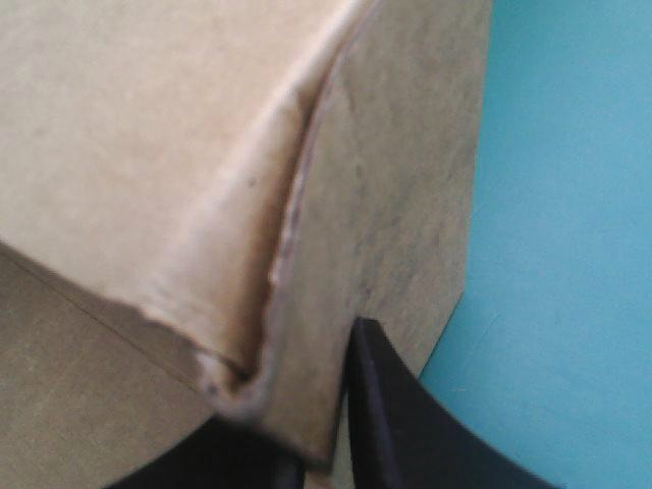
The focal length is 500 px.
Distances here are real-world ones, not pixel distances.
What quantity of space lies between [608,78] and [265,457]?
24.9 centimetres

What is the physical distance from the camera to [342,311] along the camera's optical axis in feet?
0.327

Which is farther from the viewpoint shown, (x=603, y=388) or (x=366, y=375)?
(x=603, y=388)

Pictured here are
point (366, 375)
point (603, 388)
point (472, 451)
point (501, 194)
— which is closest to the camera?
point (472, 451)

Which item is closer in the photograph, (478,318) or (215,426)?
(215,426)

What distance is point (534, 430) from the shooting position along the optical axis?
7.57 inches

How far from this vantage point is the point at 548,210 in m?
0.225

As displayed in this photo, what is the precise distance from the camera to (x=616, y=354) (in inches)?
7.69

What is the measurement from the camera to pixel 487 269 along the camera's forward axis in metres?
0.222

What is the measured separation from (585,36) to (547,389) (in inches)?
7.01

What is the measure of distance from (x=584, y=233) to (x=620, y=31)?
11.5 cm

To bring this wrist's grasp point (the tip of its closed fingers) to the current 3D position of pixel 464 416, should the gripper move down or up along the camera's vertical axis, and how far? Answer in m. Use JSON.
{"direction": "down", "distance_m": 0.046}

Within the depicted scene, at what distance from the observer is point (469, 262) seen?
0.225m

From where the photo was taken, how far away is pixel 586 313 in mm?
204

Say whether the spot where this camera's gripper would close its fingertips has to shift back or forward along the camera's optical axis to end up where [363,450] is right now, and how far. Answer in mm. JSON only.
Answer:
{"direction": "back", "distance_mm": 34}

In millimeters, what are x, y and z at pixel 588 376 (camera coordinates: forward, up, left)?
(195, -60, -101)

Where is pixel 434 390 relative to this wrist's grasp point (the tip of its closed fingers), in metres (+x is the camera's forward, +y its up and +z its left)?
(0.090, -0.039, -0.045)

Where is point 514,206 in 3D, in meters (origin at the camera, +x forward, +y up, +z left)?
(0.230, 0.007, -0.086)

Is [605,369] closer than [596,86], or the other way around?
[605,369]

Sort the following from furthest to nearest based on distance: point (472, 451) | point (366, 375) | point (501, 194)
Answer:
point (501, 194) > point (366, 375) > point (472, 451)

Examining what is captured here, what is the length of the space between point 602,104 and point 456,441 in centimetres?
21.8

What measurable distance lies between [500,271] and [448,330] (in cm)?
3.4

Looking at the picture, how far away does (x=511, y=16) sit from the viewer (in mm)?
281

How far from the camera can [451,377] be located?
21.0 centimetres

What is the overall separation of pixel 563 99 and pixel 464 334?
0.125m

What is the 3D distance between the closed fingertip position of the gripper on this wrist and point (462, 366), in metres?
0.107

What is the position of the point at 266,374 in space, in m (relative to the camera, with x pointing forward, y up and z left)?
(0.073, -0.022, 0.008)
